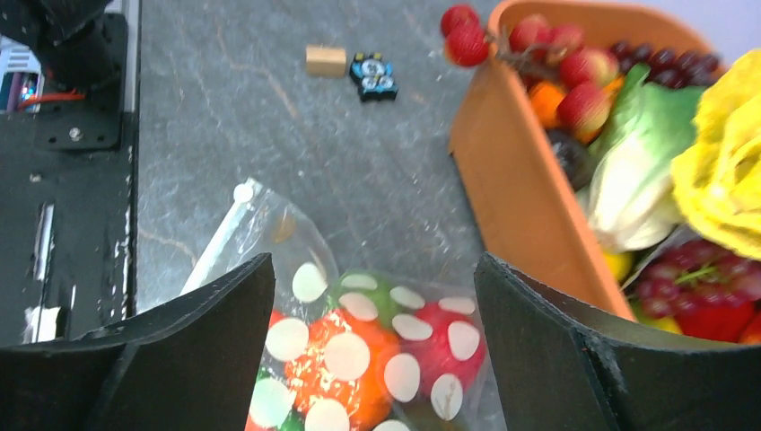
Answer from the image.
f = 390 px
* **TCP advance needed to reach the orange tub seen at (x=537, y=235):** 103mm
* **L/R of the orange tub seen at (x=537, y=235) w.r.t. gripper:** right
